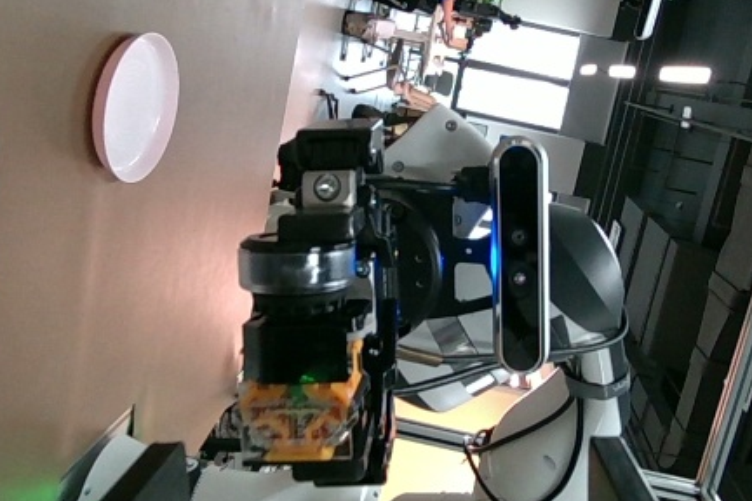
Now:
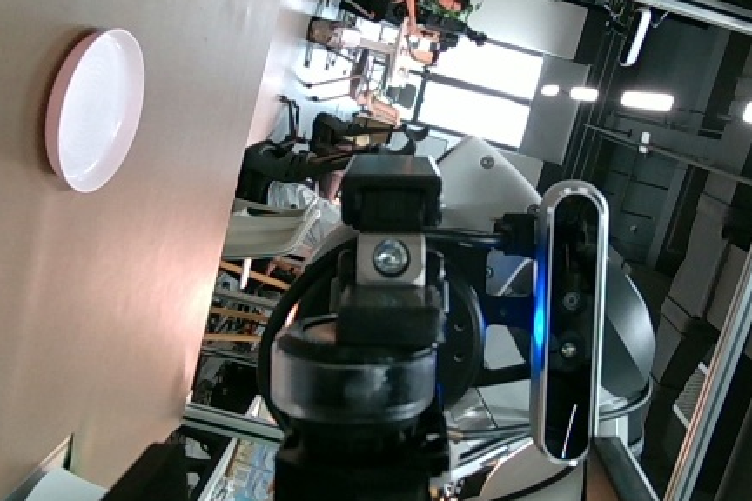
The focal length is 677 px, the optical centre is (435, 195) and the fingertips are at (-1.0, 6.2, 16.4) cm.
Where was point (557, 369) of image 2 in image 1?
[510, 295]
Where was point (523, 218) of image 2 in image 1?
[479, 170]
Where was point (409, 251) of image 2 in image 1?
[341, 181]
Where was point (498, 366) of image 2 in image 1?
[467, 298]
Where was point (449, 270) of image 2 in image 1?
[409, 212]
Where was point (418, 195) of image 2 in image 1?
[353, 143]
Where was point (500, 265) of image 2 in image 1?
[466, 213]
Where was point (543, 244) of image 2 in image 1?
[493, 190]
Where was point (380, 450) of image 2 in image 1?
[313, 314]
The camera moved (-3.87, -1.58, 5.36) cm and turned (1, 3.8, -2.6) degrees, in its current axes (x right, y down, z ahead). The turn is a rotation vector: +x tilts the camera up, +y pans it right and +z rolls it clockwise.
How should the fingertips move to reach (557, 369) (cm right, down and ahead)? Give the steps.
Same point in image 1: (510, 295)
Lens distortion: small
Without the rotation = (510, 295) rotated by (-1, -3.8, 2.6) degrees = (460, 309)
Parallax in x = 460 - 557 = -97 px
Pixels from centre = 460 - 435 = 25 px
Depth = (focal length × move right - pixels from centre × move ahead) / parallax = (677 × (-3.87) - 25 × 5.36) / (-97) = (-2619.99 - 134) / (-97) = -2753.99 / (-97) = 28.4 cm
Right of the camera = (x - centre x) × depth / focal length = (557 - 435) × 28.4 / 677 = 5.1 cm
Down from the camera = (y - centre y) × depth / focal length = (369 - 195) × 28.4 / 677 = 7.3 cm
From the fingertips = (right, down, depth) - fingertips = (5.1, 7.3, 28.4) - (-1.0, 6.2, 16.4) = (6.1, 1.1, 12.0) cm
Between the fingers? no
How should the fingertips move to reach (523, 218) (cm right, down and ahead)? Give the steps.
Same point in image 1: (479, 170)
Lens distortion: small
Without the rotation = (479, 170) rotated by (-1, -3.8, 2.6) degrees = (435, 183)
Parallax in x = 435 - 523 = -88 px
Pixels from centre = 435 - 435 = 0 px
Depth = (focal length × move right - pixels from centre × move ahead) / parallax = (677 × (-3.87) - 0 × 5.36) / (-88) = (-2619.99 - 0) / (-88) = -2619.99 / (-88) = 29.8 cm
Right of the camera = (x - centre x) × depth / focal length = (523 - 435) × 29.8 / 677 = 3.9 cm
Down from the camera = (y - centre y) × depth / focal length = (218 - 195) × 29.8 / 677 = 1.0 cm
From the fingertips = (right, down, depth) - fingertips = (3.9, 1.0, 29.8) - (-1.0, 6.2, 16.4) = (4.9, -5.2, 13.4) cm
Between the fingers? no
